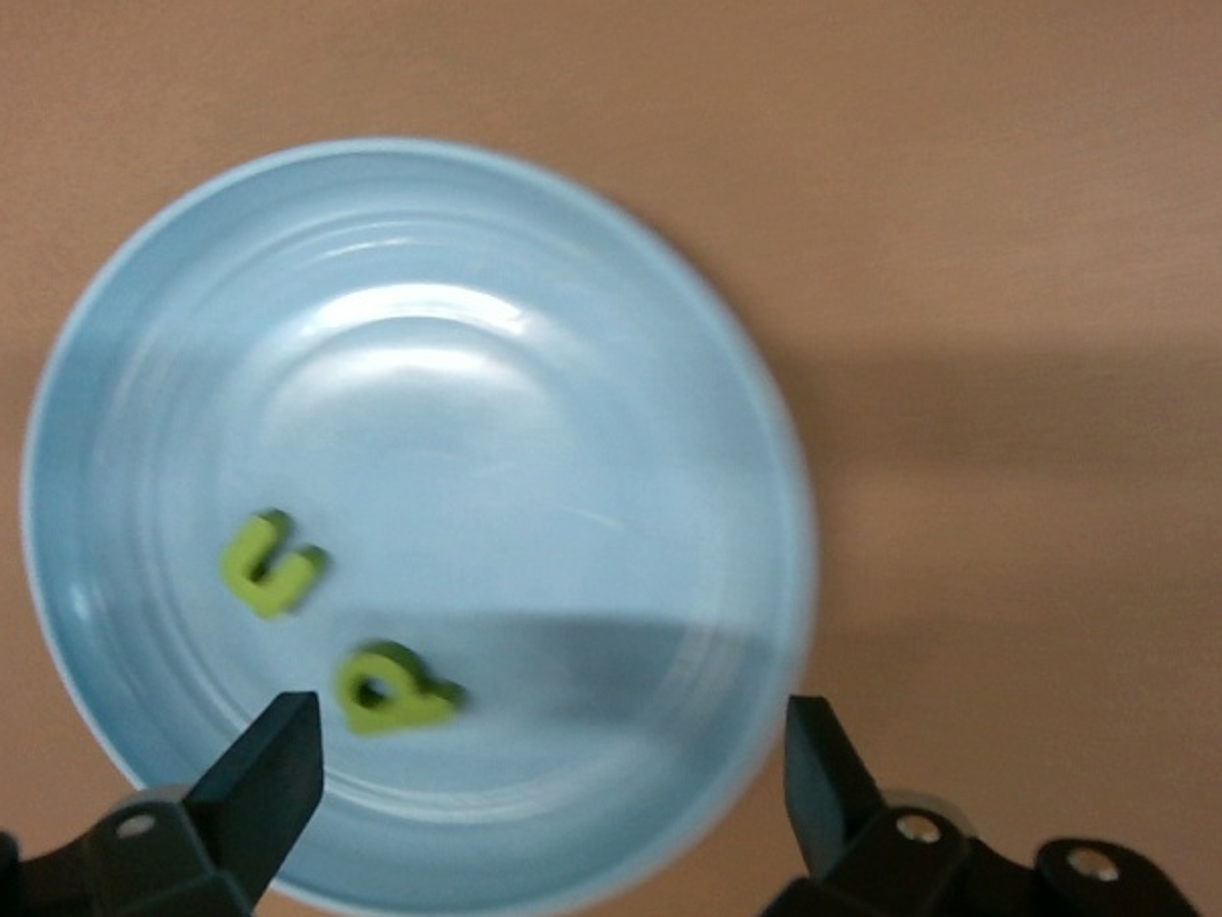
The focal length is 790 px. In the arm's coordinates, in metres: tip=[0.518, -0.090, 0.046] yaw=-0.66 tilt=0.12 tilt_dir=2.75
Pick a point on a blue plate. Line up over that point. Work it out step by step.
Blue plate: at (413, 346)
Spot straight below the gripper: (585, 650)
Offset right in the image ~ -0.044 m
Offset up in the image ~ 0.082 m
Image right, in the arm's axes = (cos(yaw), sin(yaw)) = (cos(-0.66), sin(-0.66)) = (0.790, -0.613)
Image up, in the arm's axes = (-sin(yaw), cos(yaw)) = (0.613, 0.790)
Move = offset right * image right + offset up * image up = -0.044 * (0.790, -0.613) + 0.082 * (0.613, 0.790) = (0.016, 0.092) m
Goal = tip + move = (0.518, -0.090) + (0.016, 0.092) = (0.534, 0.002) m
Length of the move = sqrt(0.016**2 + 0.092**2) = 0.093 m
Already lined up (within 0.02 m)? 0.093 >= 0.02, so no
